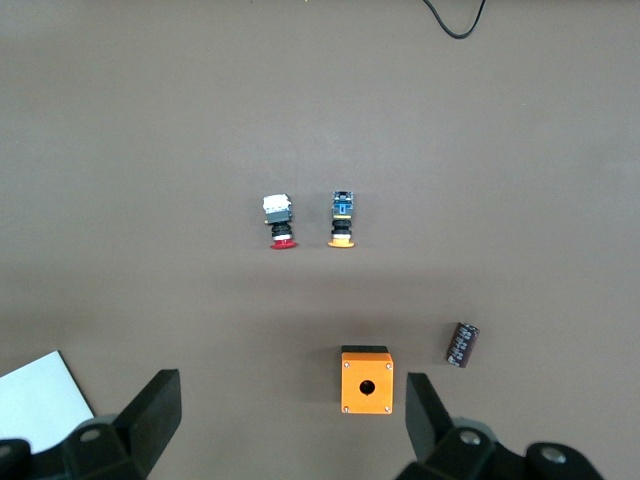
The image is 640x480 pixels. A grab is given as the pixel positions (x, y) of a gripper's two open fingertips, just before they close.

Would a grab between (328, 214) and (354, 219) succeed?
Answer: Yes

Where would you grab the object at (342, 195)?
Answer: [[325, 219], [357, 219]]

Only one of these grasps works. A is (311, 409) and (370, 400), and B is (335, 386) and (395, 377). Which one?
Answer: B

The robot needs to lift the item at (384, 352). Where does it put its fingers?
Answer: [[335, 377], [396, 378]]

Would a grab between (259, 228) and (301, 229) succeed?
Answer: Yes

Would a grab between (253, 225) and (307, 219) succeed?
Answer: Yes

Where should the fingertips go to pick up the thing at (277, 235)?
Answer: [[261, 223], [299, 218]]

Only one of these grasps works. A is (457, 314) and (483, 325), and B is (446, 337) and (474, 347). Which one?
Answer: B

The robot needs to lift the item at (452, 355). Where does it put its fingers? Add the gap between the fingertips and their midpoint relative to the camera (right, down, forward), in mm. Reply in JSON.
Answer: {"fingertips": [[443, 331], [476, 355]], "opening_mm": 64, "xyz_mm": [211, 156, 591]}

